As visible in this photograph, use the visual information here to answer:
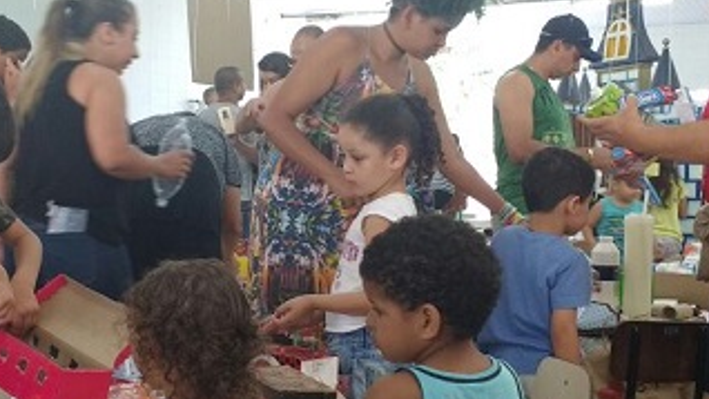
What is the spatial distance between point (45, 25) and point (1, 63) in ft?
2.90

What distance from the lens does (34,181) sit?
2.97 meters

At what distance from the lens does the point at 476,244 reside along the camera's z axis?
6.73 feet

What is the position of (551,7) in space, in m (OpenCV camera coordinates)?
(2.59, -2.53, 14.76)

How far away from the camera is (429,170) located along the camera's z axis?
290 centimetres

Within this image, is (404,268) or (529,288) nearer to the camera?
(404,268)

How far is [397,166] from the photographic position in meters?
2.74

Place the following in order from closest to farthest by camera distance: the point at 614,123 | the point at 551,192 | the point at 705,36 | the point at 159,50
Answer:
the point at 614,123 < the point at 551,192 < the point at 159,50 < the point at 705,36

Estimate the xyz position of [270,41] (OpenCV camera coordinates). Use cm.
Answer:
(-116, -219, 1517)

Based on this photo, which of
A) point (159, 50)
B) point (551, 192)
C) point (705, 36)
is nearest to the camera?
point (551, 192)

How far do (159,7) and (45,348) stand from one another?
11.3 m

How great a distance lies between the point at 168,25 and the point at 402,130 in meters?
10.8

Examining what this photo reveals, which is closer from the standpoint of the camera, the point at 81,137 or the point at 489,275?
the point at 489,275

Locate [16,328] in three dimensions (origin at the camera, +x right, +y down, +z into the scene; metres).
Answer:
(-0.72, 0.28, 2.28)

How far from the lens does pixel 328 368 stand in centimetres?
241

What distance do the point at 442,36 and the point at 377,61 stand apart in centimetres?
19

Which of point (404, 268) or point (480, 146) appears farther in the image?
point (480, 146)

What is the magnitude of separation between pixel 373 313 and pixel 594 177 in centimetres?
164

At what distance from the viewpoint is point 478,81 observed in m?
15.0

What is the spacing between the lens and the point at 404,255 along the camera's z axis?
201 centimetres

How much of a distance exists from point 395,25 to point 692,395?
1616mm

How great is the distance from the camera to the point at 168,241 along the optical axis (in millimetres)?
3669

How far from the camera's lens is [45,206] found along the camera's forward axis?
297 cm
